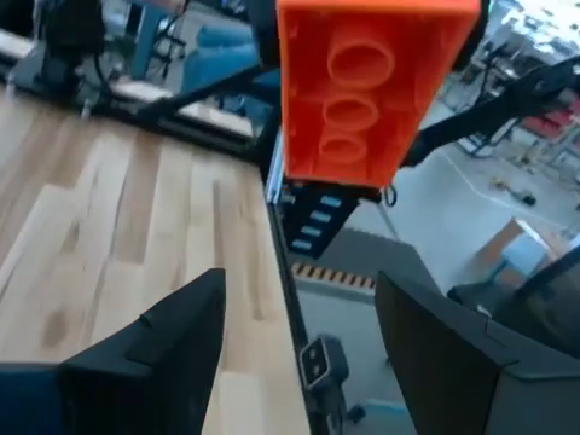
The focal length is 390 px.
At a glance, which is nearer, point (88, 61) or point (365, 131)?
point (365, 131)

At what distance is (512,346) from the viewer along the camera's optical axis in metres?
0.07

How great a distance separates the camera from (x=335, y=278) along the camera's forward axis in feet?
6.57

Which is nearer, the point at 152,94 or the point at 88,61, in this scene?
the point at 88,61

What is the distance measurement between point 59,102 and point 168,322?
25.99 inches

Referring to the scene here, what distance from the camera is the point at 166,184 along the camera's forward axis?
0.58 m

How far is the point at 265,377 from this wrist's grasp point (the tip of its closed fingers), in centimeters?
34.1

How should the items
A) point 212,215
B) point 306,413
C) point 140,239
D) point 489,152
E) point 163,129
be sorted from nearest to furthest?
point 306,413 → point 140,239 → point 212,215 → point 163,129 → point 489,152

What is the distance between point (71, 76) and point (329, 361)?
570 millimetres

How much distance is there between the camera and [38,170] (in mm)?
480

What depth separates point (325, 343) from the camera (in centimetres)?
41.0

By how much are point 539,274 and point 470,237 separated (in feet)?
6.14

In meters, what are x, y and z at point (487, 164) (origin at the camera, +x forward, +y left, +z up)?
(4.977, -2.455, 0.654)

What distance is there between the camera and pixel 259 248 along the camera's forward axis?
56.9cm

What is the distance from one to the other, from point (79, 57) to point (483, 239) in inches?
129.96

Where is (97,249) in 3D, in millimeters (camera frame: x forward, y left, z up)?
(435, 220, -37)

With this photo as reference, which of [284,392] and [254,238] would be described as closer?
[284,392]

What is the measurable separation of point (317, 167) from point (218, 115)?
74.4 cm

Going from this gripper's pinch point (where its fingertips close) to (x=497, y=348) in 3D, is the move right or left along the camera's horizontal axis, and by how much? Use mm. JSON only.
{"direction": "right", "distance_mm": 29}

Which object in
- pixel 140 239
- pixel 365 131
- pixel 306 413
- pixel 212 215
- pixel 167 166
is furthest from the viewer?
pixel 167 166

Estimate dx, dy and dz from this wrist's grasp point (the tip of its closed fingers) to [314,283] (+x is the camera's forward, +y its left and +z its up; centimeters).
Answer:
(178.6, -11.2, -29.8)

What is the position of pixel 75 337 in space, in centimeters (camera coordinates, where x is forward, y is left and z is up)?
(35.0, 19.9, -11.1)

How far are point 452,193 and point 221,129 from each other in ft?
11.22

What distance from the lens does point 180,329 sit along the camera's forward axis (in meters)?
0.07

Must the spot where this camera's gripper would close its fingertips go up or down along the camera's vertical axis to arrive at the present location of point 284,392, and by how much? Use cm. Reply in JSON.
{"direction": "down", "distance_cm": 16.5}

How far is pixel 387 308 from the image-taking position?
3.90 inches

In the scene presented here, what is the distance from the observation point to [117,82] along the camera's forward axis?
66.7 cm
